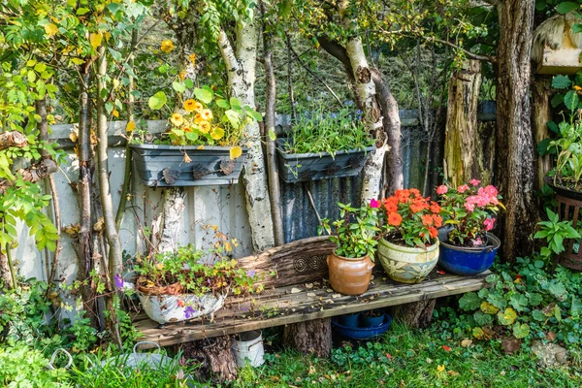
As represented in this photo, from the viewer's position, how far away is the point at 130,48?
271 centimetres

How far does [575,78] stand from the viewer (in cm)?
341

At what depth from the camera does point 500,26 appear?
3.40m

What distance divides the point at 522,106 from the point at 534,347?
5.28ft

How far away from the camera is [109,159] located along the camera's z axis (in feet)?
9.23

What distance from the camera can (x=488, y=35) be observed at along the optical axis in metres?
3.78

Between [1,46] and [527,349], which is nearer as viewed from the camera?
[1,46]

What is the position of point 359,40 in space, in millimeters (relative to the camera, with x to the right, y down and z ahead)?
(448, -1007, 3201)

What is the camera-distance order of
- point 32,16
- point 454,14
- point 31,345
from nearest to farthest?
point 32,16
point 31,345
point 454,14

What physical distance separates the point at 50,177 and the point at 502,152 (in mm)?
2971

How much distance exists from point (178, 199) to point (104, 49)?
93 cm

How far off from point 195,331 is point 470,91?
2.48 m

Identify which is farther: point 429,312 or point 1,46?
point 429,312

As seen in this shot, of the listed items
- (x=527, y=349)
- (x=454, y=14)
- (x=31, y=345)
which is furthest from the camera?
(x=454, y=14)

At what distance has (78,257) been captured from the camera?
9.23 feet

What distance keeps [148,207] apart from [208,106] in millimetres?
707

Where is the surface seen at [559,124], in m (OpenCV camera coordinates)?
(1.87, -0.48, 3.41)

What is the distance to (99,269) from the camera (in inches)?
111

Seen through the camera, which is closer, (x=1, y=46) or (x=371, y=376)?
(x=1, y=46)

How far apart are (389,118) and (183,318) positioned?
1.90 meters

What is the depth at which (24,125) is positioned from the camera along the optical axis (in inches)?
103

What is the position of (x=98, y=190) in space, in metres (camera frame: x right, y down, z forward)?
(-1.08, -0.02, 2.75)

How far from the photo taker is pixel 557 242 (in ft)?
10.4
